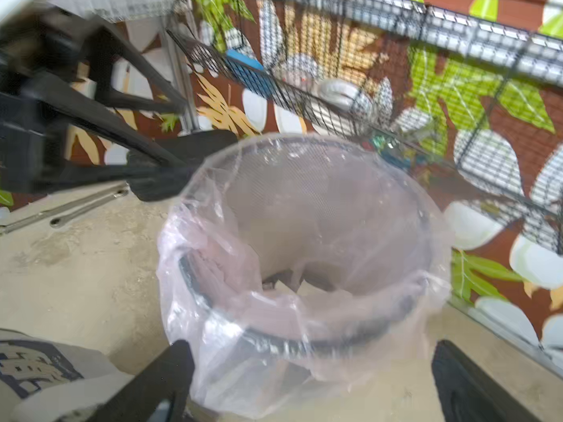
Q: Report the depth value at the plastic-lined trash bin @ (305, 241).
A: The depth is 0.431 m.
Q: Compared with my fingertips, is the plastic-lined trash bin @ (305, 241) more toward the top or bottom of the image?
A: The plastic-lined trash bin @ (305, 241) is closer to the top edge than the fingertips.
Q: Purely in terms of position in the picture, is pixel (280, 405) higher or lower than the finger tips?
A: In the picture, pixel (280, 405) appears lower than the finger tips.
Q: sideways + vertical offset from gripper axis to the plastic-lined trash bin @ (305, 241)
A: Move the gripper 0.015 m to the left and 0.157 m down.
